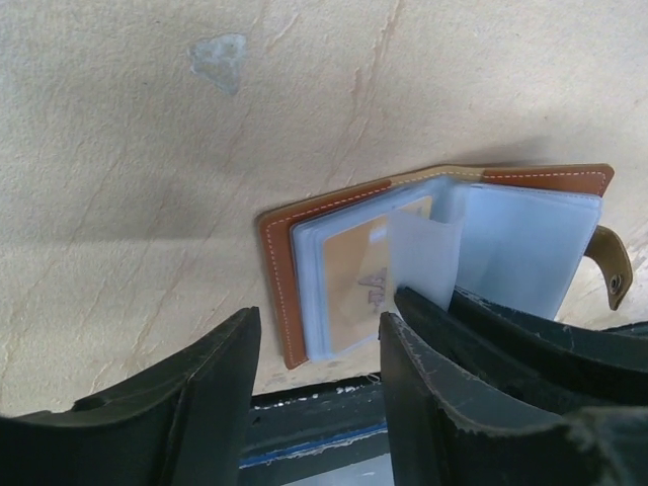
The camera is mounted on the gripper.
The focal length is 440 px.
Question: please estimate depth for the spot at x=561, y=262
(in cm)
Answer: 19.3 cm

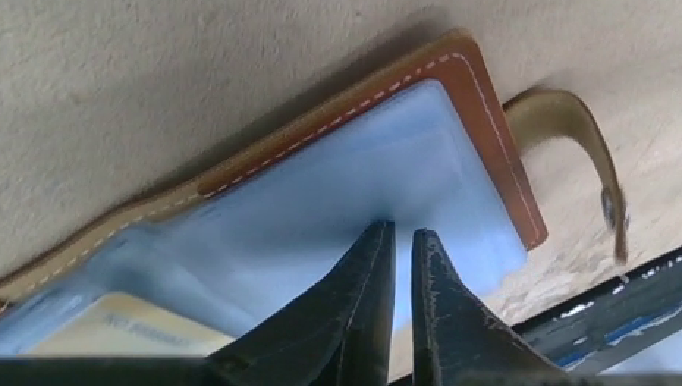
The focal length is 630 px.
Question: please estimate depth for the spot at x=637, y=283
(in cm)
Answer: 29.4 cm

